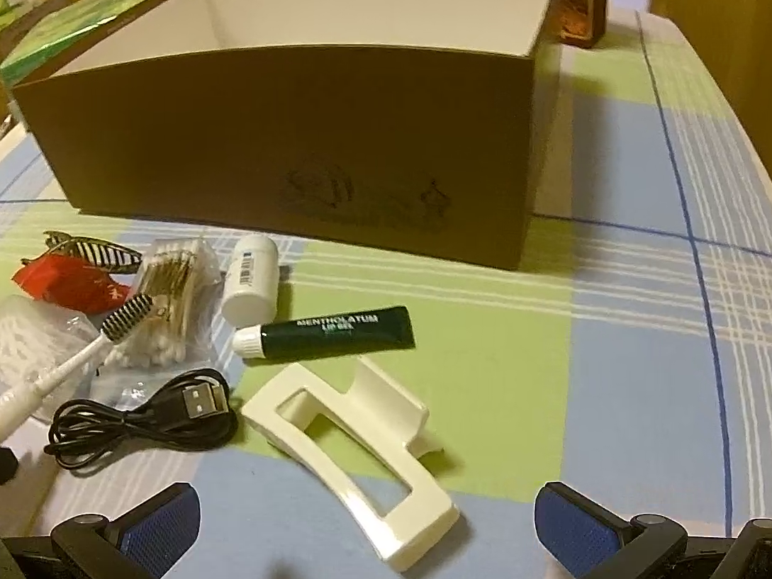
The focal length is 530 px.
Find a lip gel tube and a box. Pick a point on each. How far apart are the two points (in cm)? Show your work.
Lip gel tube: pixel (365, 331), depth ~ 23.5 cm
Box: pixel (369, 97), depth ~ 20.6 cm
Difference across the image ~ 9.9 cm
Depth difference = 23.5 - 20.6 = 2.9 cm
Distance = sqrt(difference across the image**2 + depth difference**2) = sqrt(9.9**2 + 2.9**2) = 10.3 cm
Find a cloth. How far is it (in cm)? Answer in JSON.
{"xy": [656, 356], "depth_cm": 21.6}
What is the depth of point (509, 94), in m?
0.181
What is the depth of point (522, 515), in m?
0.185
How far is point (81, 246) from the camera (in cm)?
30.2
